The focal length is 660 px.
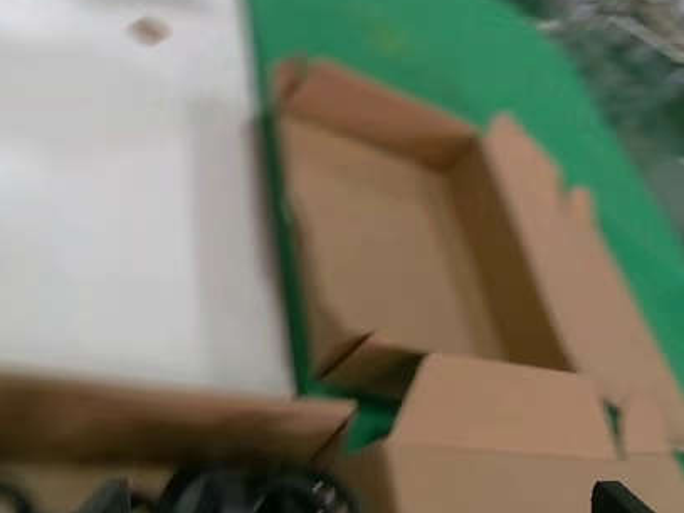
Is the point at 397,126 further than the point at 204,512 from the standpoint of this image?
Yes

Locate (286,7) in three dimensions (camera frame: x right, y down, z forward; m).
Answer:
(-0.056, -0.249, 0.645)

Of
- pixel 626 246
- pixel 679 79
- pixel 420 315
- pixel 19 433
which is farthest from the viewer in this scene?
pixel 679 79

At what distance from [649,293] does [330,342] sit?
18.71 inches

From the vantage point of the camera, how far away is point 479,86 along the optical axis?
792mm

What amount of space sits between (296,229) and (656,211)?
0.622m

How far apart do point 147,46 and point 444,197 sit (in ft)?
0.927

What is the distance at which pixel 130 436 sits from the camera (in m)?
0.280

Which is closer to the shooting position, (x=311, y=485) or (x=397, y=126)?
(x=311, y=485)

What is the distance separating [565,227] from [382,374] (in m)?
0.377

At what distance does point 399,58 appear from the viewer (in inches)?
28.28

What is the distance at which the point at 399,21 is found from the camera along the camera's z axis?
0.783 meters

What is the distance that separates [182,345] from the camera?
35.7cm

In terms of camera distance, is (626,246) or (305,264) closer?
(305,264)

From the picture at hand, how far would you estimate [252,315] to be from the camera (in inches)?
15.57

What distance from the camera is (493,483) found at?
0.350 meters

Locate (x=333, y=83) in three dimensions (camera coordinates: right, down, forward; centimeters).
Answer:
(-0.7, -13.5, 50.7)

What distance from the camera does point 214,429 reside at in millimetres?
295

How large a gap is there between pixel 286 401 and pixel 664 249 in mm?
643

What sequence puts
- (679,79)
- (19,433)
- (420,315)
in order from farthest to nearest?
(679,79) > (420,315) > (19,433)

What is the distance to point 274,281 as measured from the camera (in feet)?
1.378

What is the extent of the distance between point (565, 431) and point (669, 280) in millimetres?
431

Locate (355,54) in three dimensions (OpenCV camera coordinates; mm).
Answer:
(13, -207, 666)
